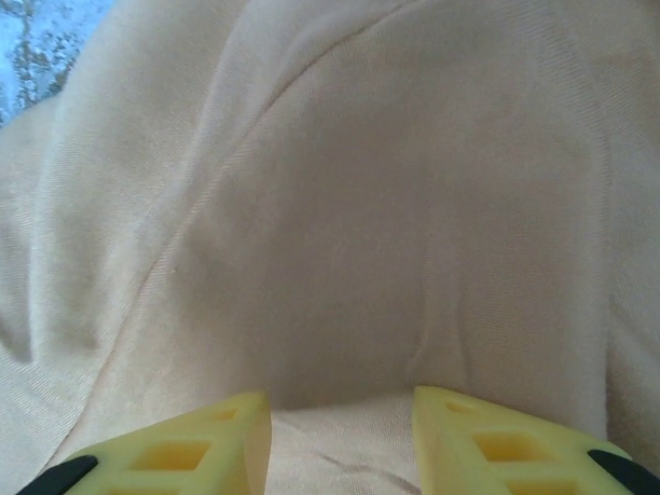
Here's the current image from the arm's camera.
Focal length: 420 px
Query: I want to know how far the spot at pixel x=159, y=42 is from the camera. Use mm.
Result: Approximately 98 mm
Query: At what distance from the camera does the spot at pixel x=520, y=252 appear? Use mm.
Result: Approximately 88 mm
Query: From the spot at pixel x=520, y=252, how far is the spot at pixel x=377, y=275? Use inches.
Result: Approximately 1.2 in
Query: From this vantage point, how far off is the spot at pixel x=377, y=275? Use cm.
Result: Approximately 9.7 cm
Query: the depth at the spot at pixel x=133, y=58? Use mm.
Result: Approximately 101 mm
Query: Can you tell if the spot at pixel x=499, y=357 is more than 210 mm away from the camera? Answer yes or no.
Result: No
